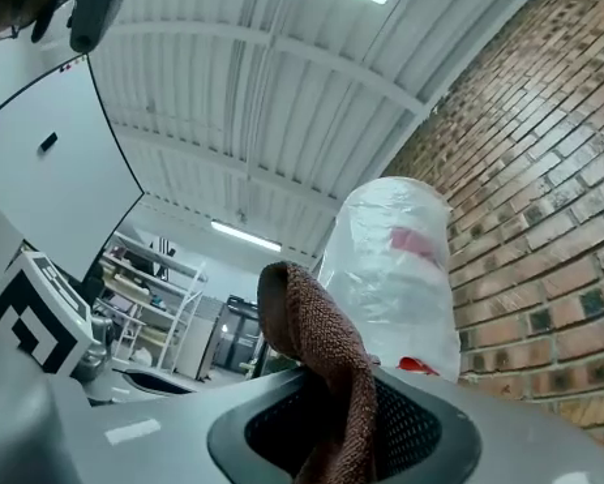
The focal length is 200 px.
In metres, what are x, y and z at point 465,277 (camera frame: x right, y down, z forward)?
(0.447, 0.087, 0.422)

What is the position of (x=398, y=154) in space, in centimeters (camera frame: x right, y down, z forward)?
(72.7, -71.6, 139.6)

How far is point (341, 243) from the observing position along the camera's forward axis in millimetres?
358

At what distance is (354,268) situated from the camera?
11.60 inches

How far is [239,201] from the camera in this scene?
10.613 ft

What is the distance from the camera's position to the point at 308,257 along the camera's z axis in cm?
387.2

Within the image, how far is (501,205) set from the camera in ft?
1.216

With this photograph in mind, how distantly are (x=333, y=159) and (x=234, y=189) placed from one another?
1623 mm

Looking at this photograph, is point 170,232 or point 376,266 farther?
point 170,232

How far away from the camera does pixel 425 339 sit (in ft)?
0.671

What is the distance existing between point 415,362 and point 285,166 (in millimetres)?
2584

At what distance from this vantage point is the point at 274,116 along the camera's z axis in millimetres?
2025

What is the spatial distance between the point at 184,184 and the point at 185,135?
97.0cm

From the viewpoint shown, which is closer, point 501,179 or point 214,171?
point 501,179

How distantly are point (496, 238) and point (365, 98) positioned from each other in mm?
1777

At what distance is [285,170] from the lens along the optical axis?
255.4 cm

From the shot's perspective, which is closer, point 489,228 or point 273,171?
point 489,228

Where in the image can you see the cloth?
[355, 414]
